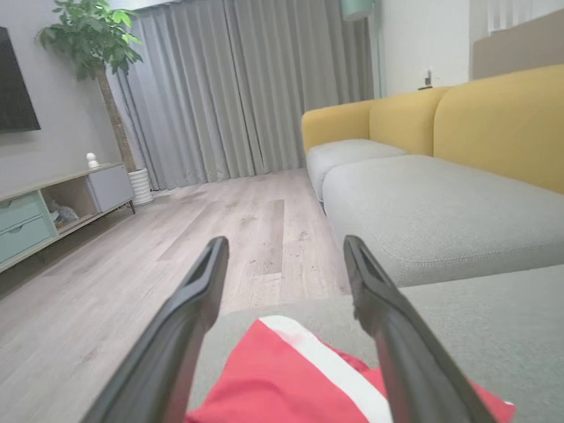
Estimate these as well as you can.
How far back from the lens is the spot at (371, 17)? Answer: About 3.13m
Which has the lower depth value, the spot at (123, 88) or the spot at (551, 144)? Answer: The spot at (551, 144)
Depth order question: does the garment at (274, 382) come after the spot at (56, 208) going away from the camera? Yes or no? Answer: No
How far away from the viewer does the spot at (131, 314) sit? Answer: About 1.15m
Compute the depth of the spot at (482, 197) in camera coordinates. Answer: About 0.74m
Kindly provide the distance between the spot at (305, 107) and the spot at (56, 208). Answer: About 2.68m
